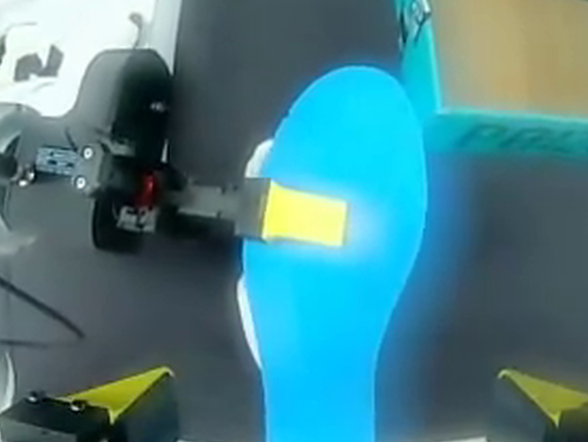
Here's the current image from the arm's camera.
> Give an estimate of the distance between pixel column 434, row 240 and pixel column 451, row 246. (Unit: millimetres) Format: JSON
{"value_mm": 24}
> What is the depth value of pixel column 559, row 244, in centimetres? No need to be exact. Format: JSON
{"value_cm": 54}
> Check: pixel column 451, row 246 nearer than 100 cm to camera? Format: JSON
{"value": true}
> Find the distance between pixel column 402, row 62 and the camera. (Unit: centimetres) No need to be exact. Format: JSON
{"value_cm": 56}
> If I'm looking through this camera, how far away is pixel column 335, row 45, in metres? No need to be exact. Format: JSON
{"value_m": 0.58}
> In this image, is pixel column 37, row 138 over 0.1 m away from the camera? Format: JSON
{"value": true}
